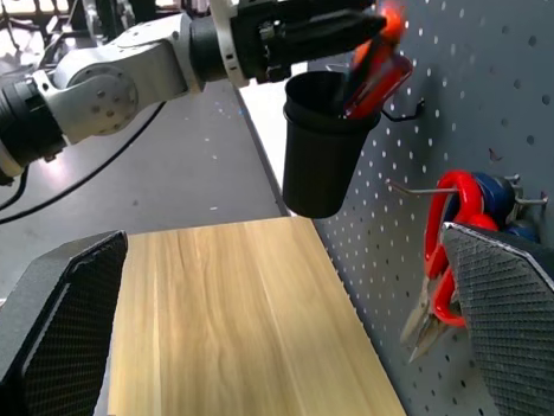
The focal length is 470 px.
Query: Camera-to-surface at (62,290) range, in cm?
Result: I'd estimate 7.0 centimeters.
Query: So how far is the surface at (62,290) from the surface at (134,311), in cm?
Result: 52.4 centimeters or so.
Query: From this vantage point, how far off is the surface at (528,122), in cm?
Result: It's 26.9 centimeters away.
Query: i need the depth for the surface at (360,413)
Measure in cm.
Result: About 45.2 centimeters.
